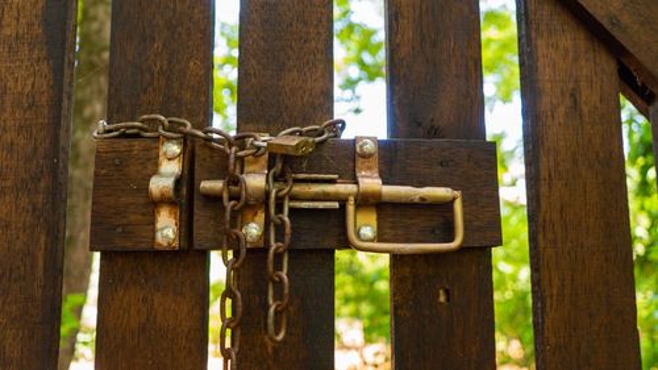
Is the separation between the iron hardware at (x=361, y=200) and the camera under 160 cm? (Y/N)
=> Y
Give the depth of pixel (x=161, y=192) relative to the camera. Measure in centimeters. Answer in a sentence.
=> I'd estimate 77.9 cm.
does the metal loop at (x=273, y=323) exceed 30 cm in distance from the camera
(Y/N)
=> Y
How much distance separates the camera from pixel (x=48, y=163) (centimeters)? Answer in a sentence.
=> It's about 80.6 cm away.
Is pixel (x=136, y=317) nearer than 60 cm to the camera or not? (Y/N)
=> N
depth from camera for pixel (x=216, y=156)
Measure in centimeters. Tell me briefly.
=> Approximately 79.8 cm.
